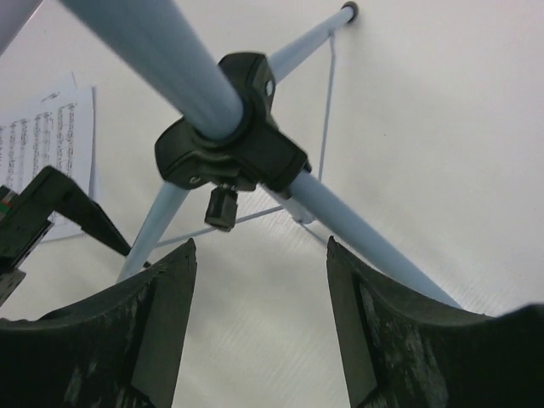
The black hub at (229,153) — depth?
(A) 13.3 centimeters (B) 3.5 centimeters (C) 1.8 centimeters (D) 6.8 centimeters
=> (A)
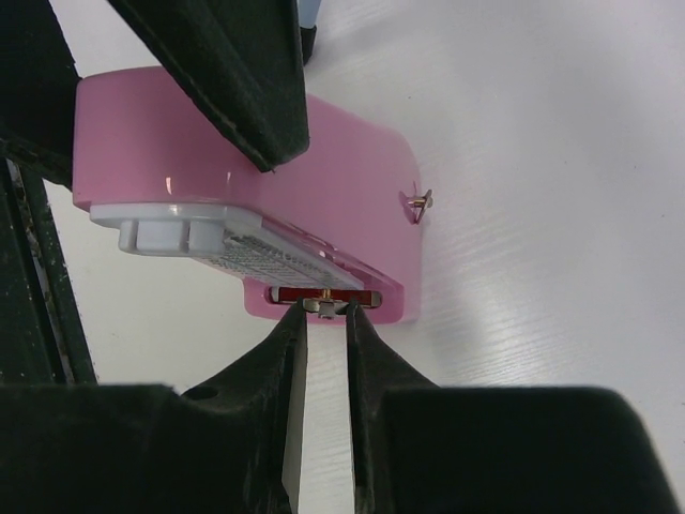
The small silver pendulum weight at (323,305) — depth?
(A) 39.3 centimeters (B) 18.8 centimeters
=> (B)
